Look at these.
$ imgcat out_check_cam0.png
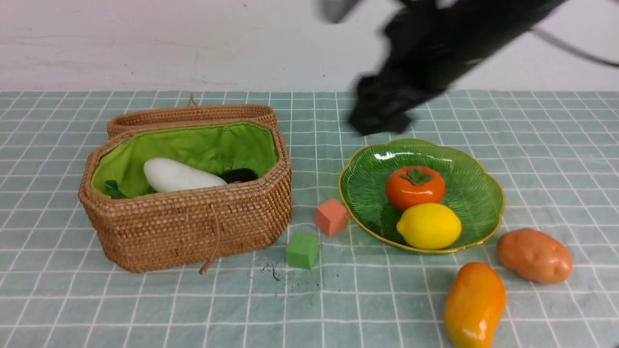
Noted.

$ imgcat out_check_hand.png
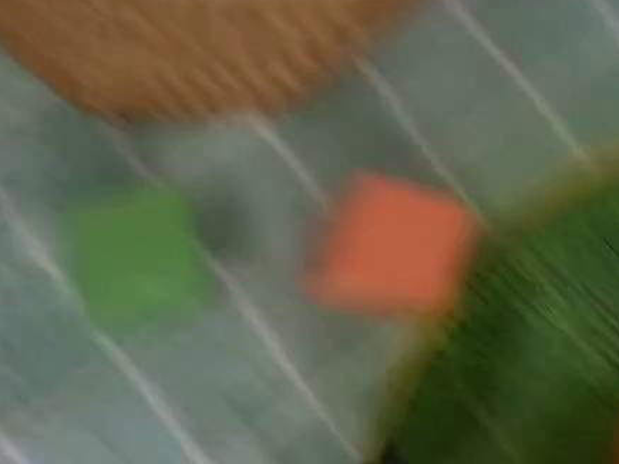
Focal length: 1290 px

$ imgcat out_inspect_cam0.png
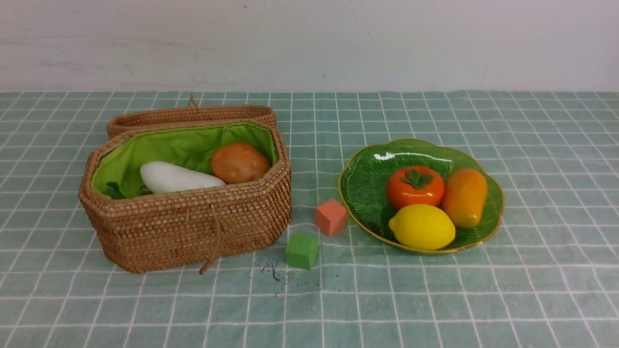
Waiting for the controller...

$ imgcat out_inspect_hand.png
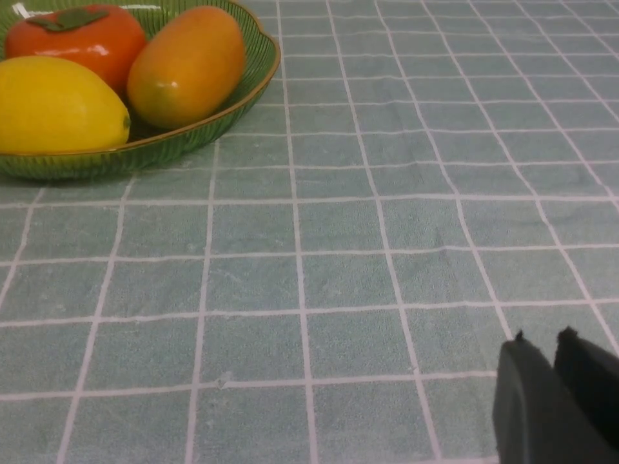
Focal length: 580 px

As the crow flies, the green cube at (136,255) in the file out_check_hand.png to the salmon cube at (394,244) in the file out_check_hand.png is 7.6 centimeters.
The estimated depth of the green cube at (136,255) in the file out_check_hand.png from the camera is 36.5 centimeters.
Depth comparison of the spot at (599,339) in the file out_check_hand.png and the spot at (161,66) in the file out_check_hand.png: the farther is the spot at (599,339) in the file out_check_hand.png.
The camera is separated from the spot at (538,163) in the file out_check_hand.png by 43.9 centimeters.
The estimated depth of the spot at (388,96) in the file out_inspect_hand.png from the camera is 44.8 centimeters.
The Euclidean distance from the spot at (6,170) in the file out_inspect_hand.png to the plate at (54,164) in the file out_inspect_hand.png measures 2.9 centimeters.
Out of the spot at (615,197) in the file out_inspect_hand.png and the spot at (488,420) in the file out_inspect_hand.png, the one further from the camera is the spot at (615,197) in the file out_inspect_hand.png.
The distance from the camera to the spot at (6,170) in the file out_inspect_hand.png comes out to 32.9 centimeters.
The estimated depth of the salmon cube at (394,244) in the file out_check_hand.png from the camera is 38.1 centimeters.
